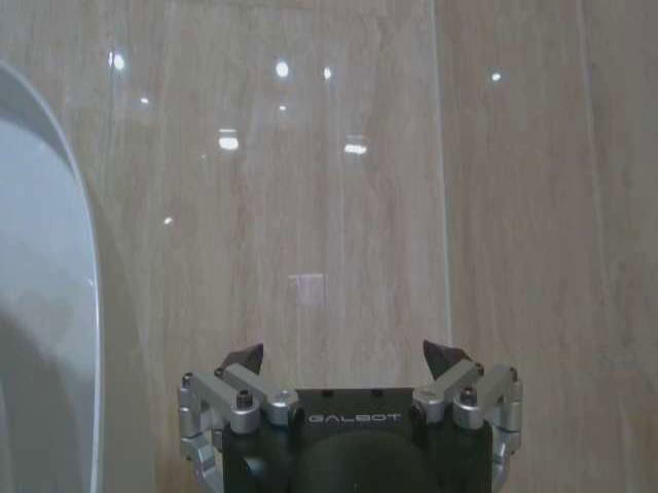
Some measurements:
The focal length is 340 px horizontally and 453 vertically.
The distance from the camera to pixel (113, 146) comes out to 0.55 metres.
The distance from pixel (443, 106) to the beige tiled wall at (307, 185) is 0.28 metres.
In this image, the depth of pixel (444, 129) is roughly 0.61 metres.
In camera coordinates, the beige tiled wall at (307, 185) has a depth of 0.58 metres.
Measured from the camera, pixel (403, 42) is 0.63 metres away.
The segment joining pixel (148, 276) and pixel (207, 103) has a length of 0.24 metres.
